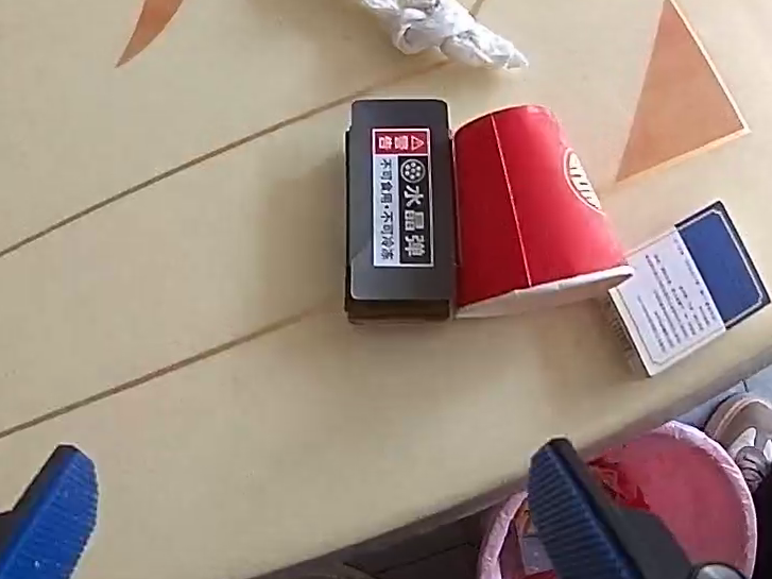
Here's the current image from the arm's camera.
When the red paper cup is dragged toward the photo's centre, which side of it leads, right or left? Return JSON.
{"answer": "left"}
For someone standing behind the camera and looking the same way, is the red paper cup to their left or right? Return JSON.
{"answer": "right"}
